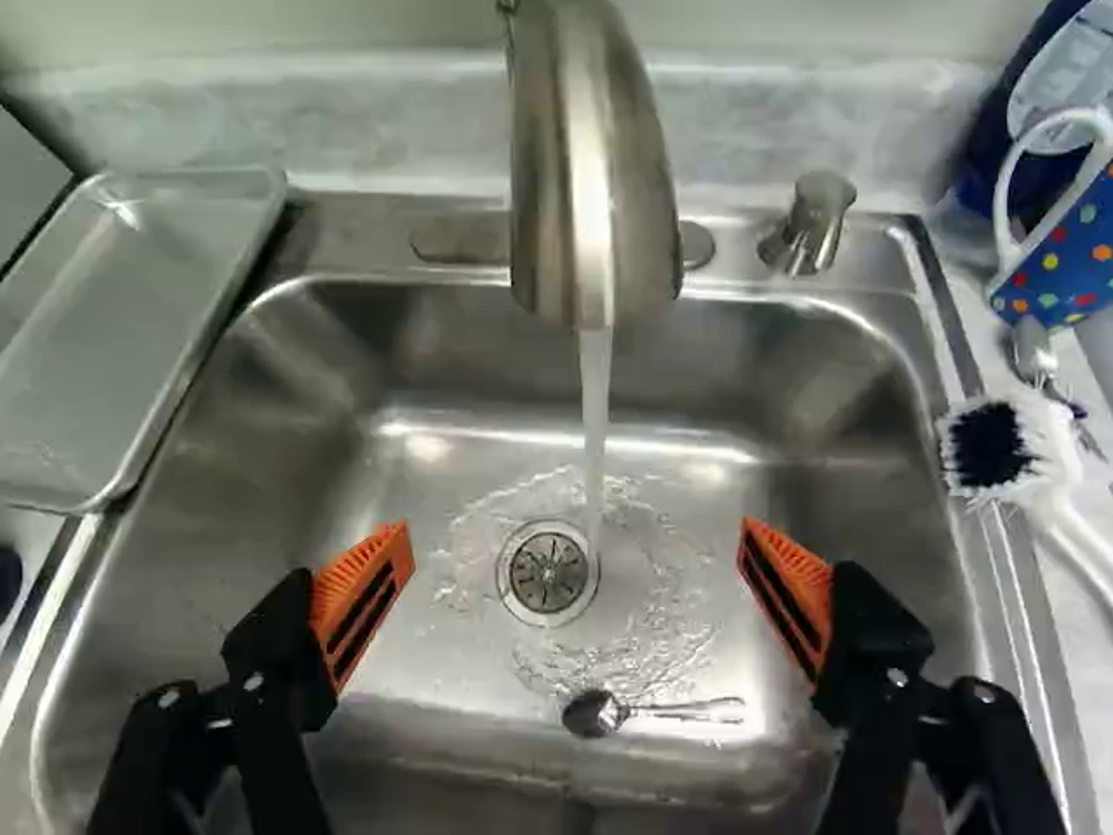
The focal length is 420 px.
- Rebuilding this photo as paper cutout layers, should the faucet at (x=593, y=225) be placed behind the spoon at (x=593, y=714)?
1. yes
2. no
- 2
- Taking the top-left corner as the origin, which would have the maximum y pixel coordinate, the faucet at (x=593, y=225) or the drain at (x=546, y=569)?
1. the drain
2. the faucet
- 1
- After mirroring the image top-to-bottom, which would appear higher, the spoon at (x=593, y=714) or the drain at (x=546, y=569)?
1. the drain
2. the spoon
- 2
- First claim: the drain at (x=546, y=569) is nearer the camera than the faucet at (x=593, y=225). Second claim: the faucet at (x=593, y=225) is nearer the camera than the drain at (x=546, y=569). Which is true, the first claim or the second claim?
1. the second claim
2. the first claim
- 1
